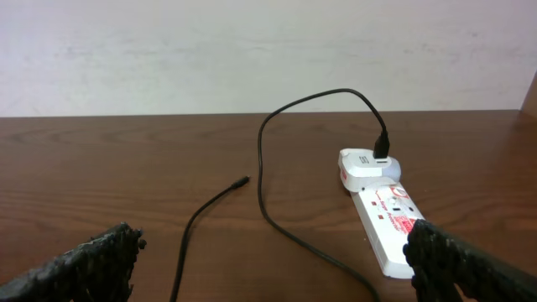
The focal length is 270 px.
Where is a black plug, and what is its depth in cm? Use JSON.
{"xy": [381, 150], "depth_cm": 34.0}
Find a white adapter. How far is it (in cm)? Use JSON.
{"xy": [370, 174], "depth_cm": 33.0}
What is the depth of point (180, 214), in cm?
35.2
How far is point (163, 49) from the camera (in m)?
0.552
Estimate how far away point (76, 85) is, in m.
0.592
